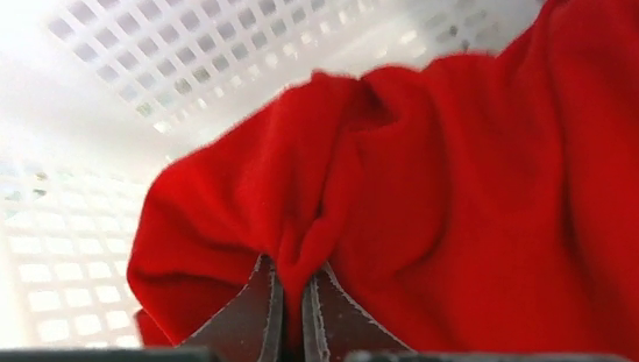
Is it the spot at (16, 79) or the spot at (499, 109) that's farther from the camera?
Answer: spot at (16, 79)
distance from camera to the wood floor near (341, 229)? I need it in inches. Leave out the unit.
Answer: not in the image
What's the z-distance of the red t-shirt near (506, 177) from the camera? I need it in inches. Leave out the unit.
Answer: 6.0
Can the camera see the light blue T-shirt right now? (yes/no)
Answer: no
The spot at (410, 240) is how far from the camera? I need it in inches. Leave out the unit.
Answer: 5.7
